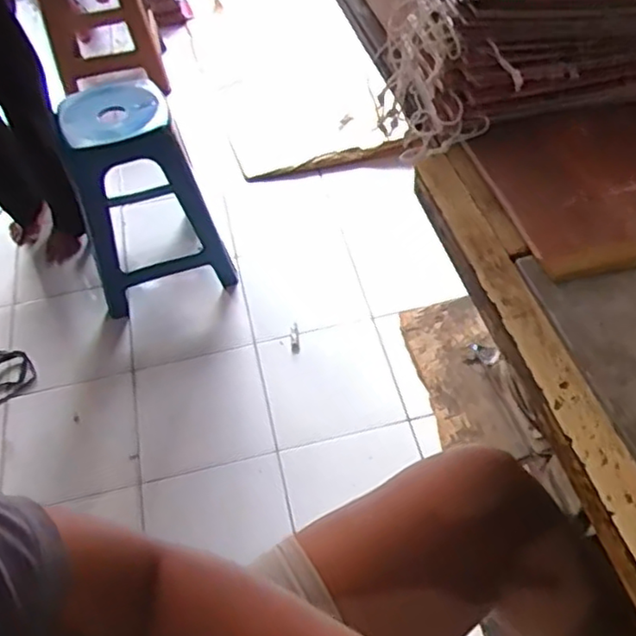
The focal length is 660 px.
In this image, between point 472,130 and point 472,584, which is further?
point 472,130

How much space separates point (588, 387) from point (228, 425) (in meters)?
1.222

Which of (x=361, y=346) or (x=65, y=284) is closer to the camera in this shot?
(x=361, y=346)

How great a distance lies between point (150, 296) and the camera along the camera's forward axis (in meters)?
1.763

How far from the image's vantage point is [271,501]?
145.8cm

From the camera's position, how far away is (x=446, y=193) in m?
0.619

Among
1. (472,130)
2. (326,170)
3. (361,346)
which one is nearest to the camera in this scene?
(472,130)

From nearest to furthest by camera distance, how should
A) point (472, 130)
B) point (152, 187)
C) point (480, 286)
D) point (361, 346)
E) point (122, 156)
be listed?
point (480, 286) < point (472, 130) < point (122, 156) < point (361, 346) < point (152, 187)

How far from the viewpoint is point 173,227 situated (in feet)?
6.506

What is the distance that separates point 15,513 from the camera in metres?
0.354

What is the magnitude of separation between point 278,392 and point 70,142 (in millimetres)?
750

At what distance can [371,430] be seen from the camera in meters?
1.496

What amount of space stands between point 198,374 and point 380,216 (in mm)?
758

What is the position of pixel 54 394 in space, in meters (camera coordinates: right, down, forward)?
(-0.662, 0.193, 1.656)

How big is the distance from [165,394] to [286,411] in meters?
0.316

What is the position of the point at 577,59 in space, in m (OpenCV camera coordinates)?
(0.243, -0.242, 0.615)

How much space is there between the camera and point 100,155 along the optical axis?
57.14 inches

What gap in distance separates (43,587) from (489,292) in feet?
1.253

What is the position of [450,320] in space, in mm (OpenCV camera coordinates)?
(337, 7, 1675)

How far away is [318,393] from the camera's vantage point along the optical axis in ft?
5.165

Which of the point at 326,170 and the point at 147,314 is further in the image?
the point at 326,170

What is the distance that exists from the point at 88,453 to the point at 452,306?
38.82 inches

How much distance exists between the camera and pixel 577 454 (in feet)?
1.468
